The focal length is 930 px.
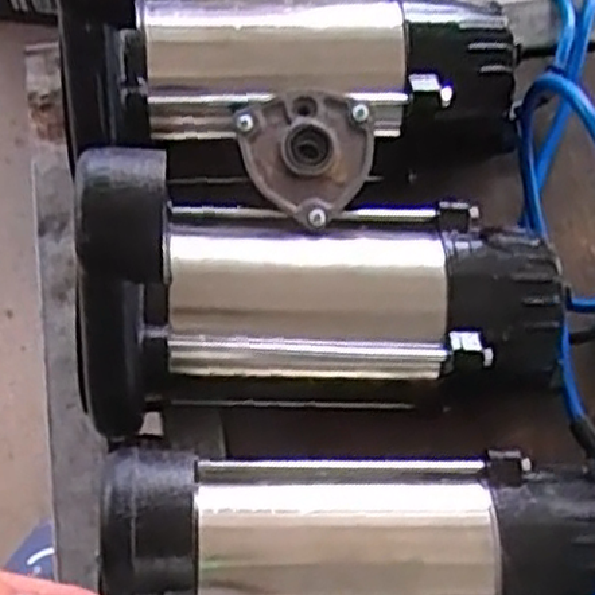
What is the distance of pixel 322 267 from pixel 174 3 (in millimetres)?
160

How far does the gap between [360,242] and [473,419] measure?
0.122 m

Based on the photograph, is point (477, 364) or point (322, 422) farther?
point (322, 422)

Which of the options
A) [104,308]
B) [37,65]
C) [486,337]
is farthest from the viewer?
[37,65]

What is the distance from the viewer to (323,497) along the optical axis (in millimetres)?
430

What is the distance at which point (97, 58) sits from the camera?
436 mm

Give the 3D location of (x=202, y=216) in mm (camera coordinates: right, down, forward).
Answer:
(-47, -40, 462)

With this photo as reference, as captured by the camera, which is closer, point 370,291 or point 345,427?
point 370,291

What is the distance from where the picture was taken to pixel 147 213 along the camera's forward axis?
0.376 metres

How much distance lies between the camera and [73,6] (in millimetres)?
416

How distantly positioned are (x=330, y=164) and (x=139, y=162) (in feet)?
0.370

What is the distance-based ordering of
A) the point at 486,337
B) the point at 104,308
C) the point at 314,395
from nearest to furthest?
the point at 104,308 < the point at 486,337 < the point at 314,395

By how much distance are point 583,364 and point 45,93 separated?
14.09 inches

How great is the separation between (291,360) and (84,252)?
4.91 inches

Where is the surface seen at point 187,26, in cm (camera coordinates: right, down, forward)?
(-5.7, -13.9, 49.1)

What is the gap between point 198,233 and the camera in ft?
1.495

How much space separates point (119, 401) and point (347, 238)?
0.140m

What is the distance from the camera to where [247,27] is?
50.0cm

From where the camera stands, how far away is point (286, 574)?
0.418 m

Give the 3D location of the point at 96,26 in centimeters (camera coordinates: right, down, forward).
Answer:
(-9.0, -12.1, 42.3)

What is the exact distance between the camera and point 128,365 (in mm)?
411

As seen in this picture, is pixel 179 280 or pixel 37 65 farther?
pixel 37 65

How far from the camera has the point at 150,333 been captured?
1.380 ft
